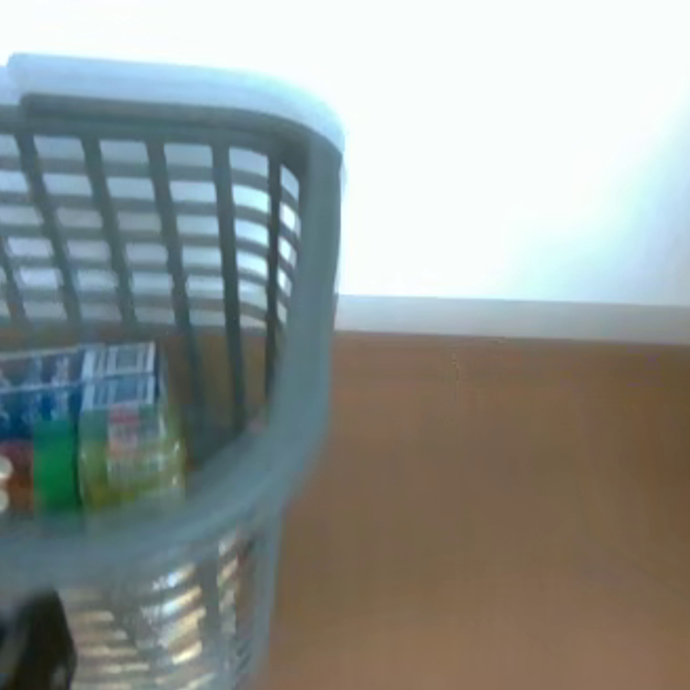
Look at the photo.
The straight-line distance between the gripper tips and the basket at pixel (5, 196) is 0.428 metres.
